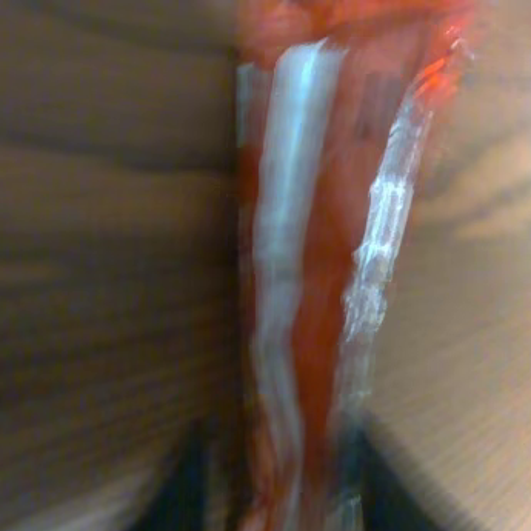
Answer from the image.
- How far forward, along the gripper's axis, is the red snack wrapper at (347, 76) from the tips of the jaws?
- 2.5 in
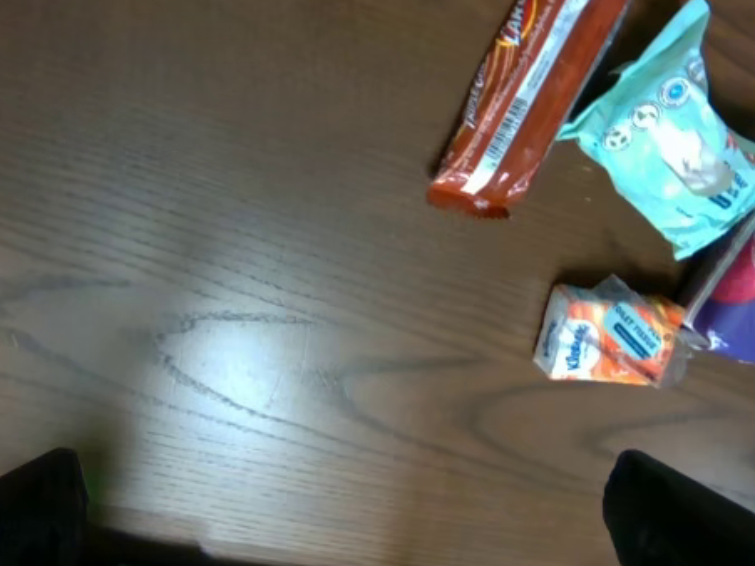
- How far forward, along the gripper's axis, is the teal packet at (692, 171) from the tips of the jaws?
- 7.7 in
